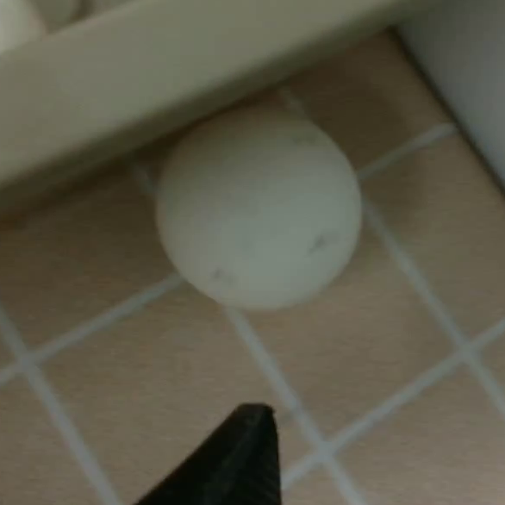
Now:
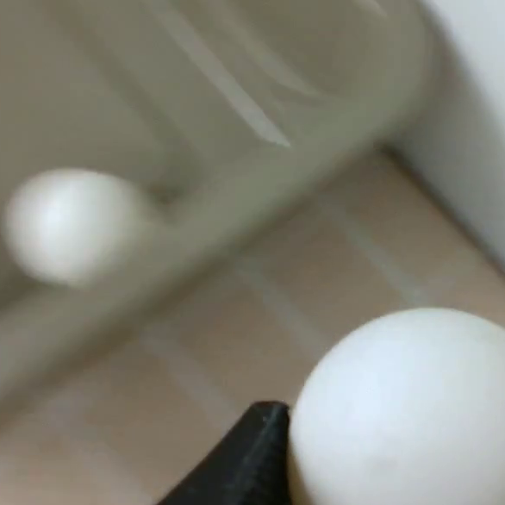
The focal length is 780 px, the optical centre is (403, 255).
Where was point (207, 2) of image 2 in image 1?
out of view
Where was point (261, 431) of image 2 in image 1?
on the gripper
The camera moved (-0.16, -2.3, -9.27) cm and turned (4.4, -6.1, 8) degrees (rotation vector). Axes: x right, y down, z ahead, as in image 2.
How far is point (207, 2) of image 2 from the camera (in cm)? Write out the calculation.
Match in image 1: out of view, so can't triangulate
Depth ≈ 29.9 cm
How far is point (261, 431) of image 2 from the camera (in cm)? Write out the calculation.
Match in image 1: it moves with the camera, so can't triangulate
Depth ≈ 10.4 cm
